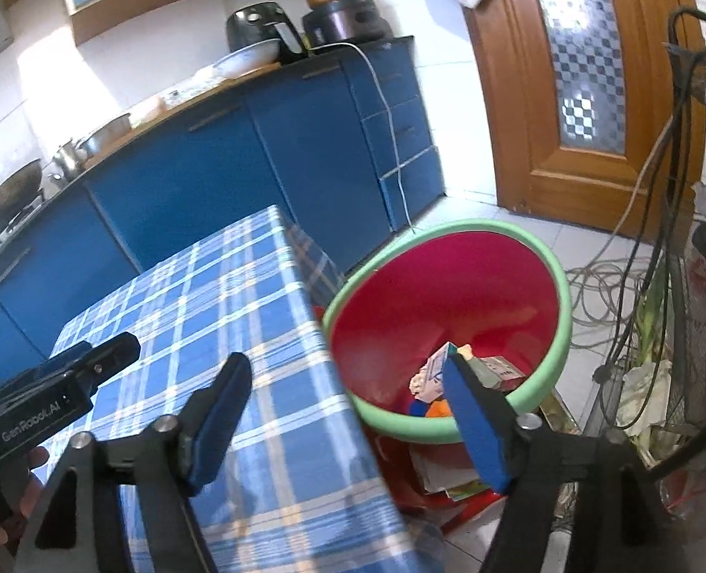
dist pixel (400, 378) to pixel (201, 429)? Use cm. Answer in JSON.
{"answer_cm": 43.1}

Where along the depth axis is pixel (201, 429), counting from the camera? Use cm. Answer in JSON.
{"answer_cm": 6.9}

So how far away from us is pixel (414, 248) in this picture? Use cm. Answer in JSON.
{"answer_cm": 38.2}

Please identify which of pixel (388, 53) and pixel (404, 404) is nearest the camera. Answer in JSON.
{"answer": "pixel (404, 404)"}

Distance of pixel (400, 378) from the lens? Use cm. Answer in JSON.
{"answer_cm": 47.3}

What's the straight distance from pixel (300, 22) over to pixel (414, 248)? Use cm. Answer in JSON.
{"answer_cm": 130.3}

What distance separates pixel (306, 417) from the camera? Use cm. Answer in JSON.
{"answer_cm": 21.3}

